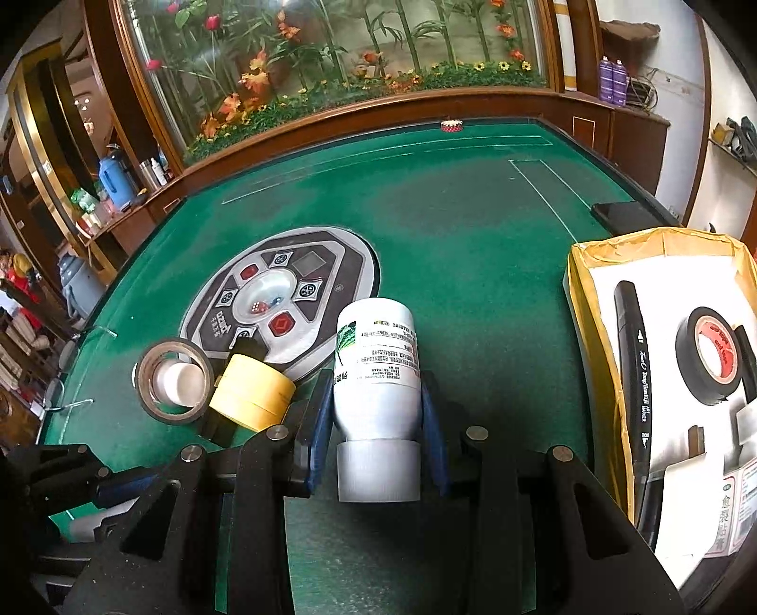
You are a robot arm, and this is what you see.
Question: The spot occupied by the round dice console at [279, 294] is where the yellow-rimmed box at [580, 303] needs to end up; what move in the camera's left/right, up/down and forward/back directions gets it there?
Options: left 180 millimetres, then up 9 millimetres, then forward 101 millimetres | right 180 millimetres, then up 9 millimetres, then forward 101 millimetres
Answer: left 180 millimetres, then up 9 millimetres, then forward 101 millimetres

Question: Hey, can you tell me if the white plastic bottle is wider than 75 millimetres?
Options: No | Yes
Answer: No

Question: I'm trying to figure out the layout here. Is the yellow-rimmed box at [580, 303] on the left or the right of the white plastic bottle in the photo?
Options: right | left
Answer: right

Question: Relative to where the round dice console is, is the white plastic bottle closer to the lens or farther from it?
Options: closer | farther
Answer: closer

